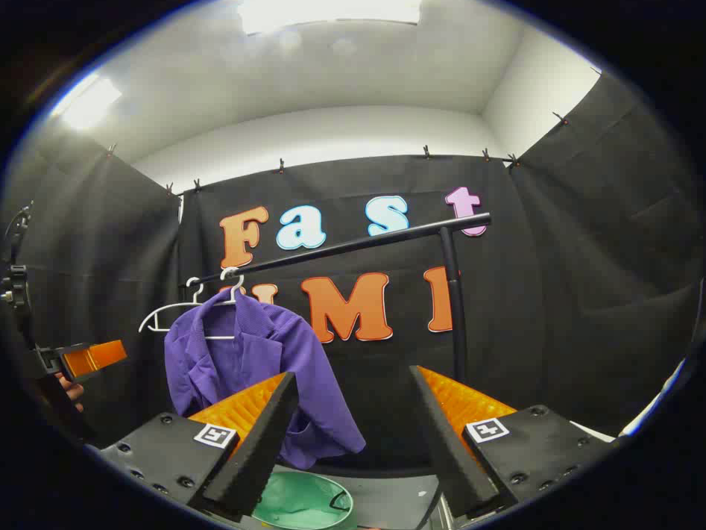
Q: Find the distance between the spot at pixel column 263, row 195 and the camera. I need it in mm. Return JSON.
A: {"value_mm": 1255}
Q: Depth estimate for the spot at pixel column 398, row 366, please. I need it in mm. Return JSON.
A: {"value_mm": 897}
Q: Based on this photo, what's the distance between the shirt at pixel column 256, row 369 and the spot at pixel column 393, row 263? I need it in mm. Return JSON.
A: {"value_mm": 726}
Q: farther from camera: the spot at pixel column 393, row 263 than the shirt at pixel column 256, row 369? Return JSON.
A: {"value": true}
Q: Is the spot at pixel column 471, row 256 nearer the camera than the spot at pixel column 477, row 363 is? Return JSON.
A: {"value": false}
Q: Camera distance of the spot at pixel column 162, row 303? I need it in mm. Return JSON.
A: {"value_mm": 969}
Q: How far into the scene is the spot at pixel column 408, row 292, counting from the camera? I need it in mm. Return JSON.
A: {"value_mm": 982}
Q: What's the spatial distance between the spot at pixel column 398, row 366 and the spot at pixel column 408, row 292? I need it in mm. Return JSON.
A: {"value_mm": 358}
